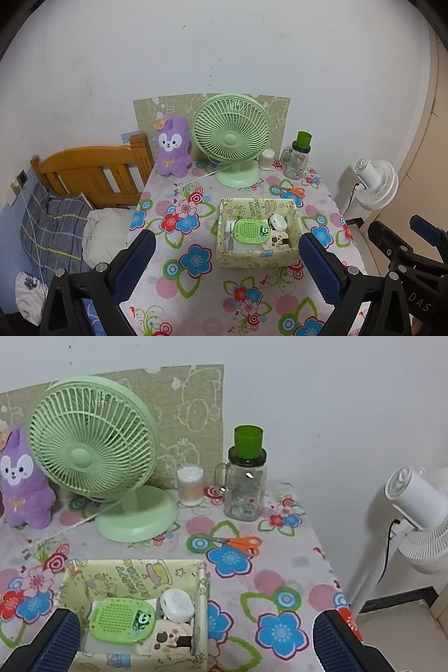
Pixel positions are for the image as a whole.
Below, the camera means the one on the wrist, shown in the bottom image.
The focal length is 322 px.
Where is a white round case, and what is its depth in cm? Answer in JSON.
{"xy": [176, 604], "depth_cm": 43.7}
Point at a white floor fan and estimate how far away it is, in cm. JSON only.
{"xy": [433, 523], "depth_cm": 63.0}
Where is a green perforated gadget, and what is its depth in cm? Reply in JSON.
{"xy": [122, 620], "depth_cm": 42.1}
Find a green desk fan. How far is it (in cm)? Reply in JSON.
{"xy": [93, 439], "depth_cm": 42.9}
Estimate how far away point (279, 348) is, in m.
0.568
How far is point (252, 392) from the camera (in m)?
0.629
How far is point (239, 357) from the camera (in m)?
0.579
